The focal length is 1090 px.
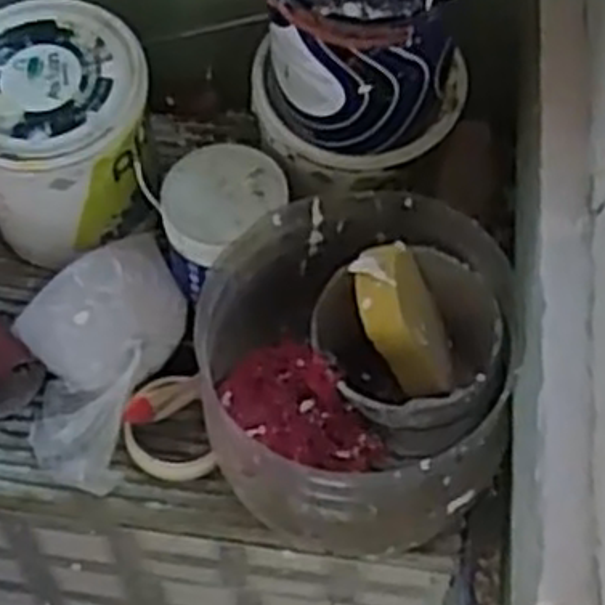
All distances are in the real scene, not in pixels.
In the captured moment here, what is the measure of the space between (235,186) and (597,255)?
30.9 centimetres

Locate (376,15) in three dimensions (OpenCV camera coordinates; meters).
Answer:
(0.049, -0.192, 0.737)

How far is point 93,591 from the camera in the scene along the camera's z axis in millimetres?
1088

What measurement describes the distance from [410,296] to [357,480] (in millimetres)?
156

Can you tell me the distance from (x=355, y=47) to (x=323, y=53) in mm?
28

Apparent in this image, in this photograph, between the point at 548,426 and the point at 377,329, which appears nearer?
the point at 548,426

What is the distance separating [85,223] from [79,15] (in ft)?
0.591

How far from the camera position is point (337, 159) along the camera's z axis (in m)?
0.903

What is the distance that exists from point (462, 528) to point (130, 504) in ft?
0.910

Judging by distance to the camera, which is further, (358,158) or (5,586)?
(5,586)

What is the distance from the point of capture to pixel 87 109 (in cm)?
90.3

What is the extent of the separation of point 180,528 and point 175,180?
0.293 m

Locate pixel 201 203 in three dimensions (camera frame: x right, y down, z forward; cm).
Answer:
(-8.3, -8.1, 88.8)

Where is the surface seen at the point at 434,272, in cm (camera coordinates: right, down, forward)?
(10.1, -2.4, 85.7)

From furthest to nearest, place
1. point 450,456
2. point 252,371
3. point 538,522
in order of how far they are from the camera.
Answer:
point 252,371
point 450,456
point 538,522

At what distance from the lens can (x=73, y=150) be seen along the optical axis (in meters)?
0.892

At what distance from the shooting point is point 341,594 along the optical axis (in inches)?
39.58

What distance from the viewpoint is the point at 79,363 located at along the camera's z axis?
3.060ft

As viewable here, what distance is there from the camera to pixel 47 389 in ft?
3.117

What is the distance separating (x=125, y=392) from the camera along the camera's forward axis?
3.058 ft

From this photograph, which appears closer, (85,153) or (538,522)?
(538,522)

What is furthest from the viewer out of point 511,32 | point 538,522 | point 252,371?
point 511,32

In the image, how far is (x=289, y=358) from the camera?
0.851 metres
